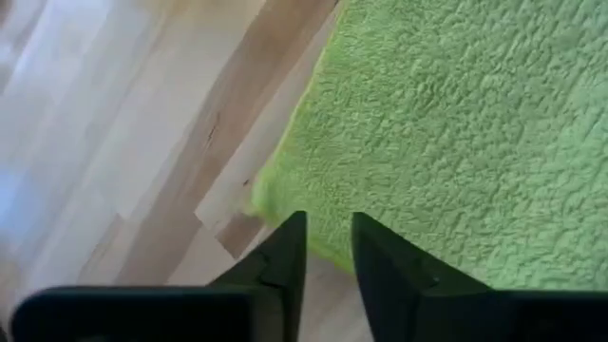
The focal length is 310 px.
Now determine: pixel [194, 209] or pixel [536, 198], which is farther from the camera?
Depth comparison of pixel [194, 209] and pixel [536, 198]: the farther is pixel [194, 209].
Range to pixel [168, 281]? A rough figure will do.
Along the camera's viewing axis, pixel [168, 281] is 8 inches out.
For my depth test, please say which of pixel [242, 126] and pixel [127, 177] is the farther object.
Between pixel [242, 126] and pixel [127, 177], the one lying at greater depth is pixel [127, 177].
I need to know: is pixel [255, 112] over 15 inches from the camera? Return a boolean.
False
Range to pixel [316, 20]? A rough figure will do.
In camera coordinates, pixel [316, 20] has a depth of 7 inches.
Could you tell me how far apart pixel [127, 177] and pixel [316, 20] really are? A rough figure will do.
The direct distance between pixel [127, 177] and pixel [316, 20] works out to 7 inches.
